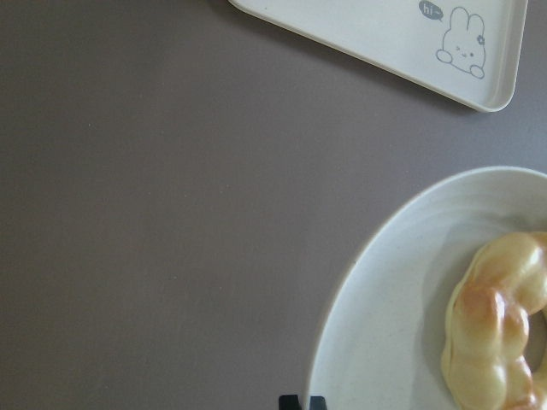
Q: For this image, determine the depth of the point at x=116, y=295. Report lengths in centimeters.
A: 27.4
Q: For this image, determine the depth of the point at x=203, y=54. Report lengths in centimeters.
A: 30.1
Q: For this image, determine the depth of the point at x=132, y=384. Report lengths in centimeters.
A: 27.5
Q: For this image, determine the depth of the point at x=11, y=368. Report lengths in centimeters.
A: 25.2
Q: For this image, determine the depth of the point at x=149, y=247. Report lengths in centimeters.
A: 28.3
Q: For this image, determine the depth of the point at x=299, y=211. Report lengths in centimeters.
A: 32.3
